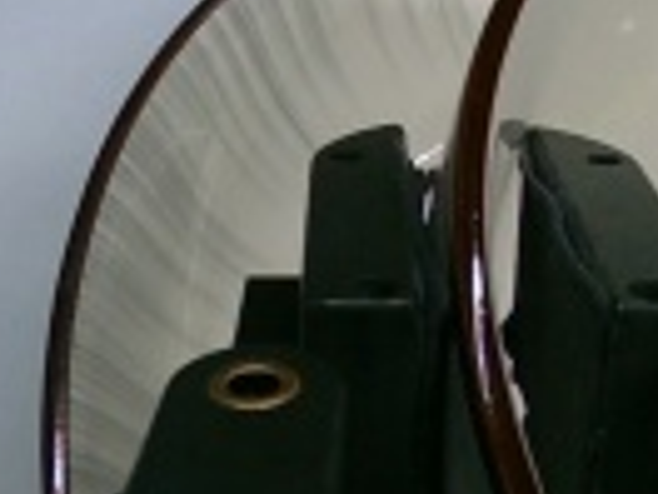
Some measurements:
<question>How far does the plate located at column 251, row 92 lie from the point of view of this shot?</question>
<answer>0.137 m</answer>
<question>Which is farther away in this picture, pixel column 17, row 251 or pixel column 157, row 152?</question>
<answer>pixel column 17, row 251</answer>
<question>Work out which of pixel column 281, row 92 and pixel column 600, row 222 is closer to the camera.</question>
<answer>pixel column 600, row 222</answer>
